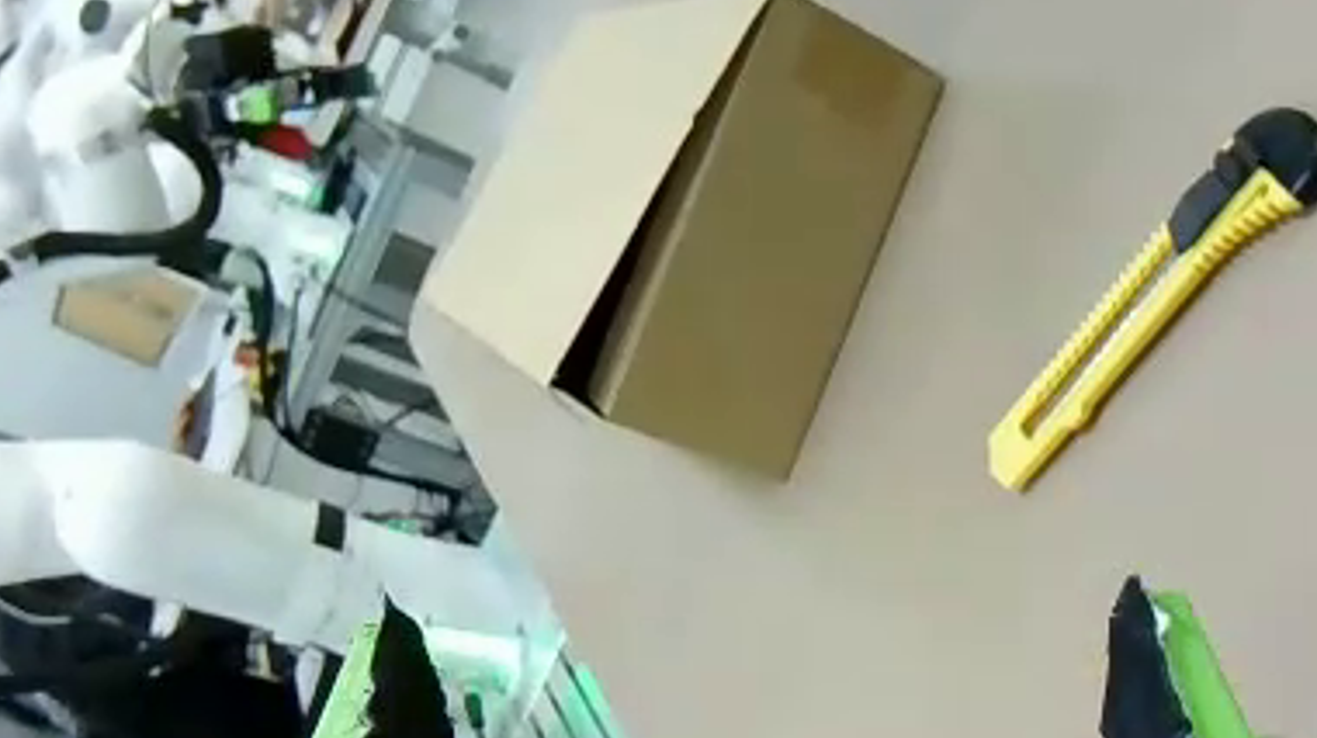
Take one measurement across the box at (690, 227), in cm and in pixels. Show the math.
True size ~ 17.8 cm
Opposite edges: (591, 406), (815, 3)
Size in pixels = sqrt((815 - 591)**2 + (406 - 3)**2) = 461 px
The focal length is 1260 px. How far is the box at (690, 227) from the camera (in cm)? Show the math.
Distance from the camera = focal length * true size / size in pixels = 1260 * 17.8 / 461 = 48.7 cm
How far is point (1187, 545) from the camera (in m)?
0.33
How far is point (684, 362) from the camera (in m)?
0.48
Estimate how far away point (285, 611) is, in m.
0.88
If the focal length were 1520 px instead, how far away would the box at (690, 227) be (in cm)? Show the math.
Distance from the camera = focal length * true size / size in pixels = 1520 * 17.8 / 461 = 58.7 cm
